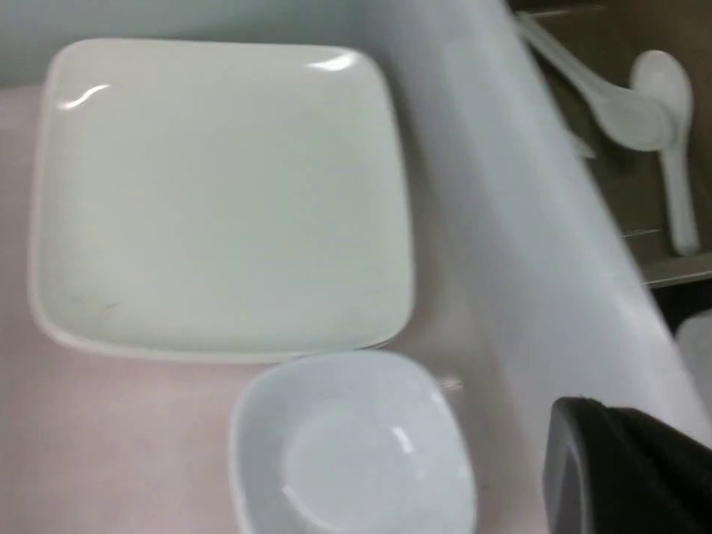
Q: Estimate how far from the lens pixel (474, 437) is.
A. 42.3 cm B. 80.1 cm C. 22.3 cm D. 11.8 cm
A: A
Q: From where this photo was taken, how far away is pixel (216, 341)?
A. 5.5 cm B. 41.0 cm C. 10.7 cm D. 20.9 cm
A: B
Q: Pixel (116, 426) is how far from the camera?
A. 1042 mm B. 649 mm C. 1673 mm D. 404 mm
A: D
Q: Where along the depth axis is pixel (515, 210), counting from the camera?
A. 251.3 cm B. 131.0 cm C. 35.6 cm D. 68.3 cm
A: C
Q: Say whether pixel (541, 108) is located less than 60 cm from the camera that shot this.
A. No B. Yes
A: B
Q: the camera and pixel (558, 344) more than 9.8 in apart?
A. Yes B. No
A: A
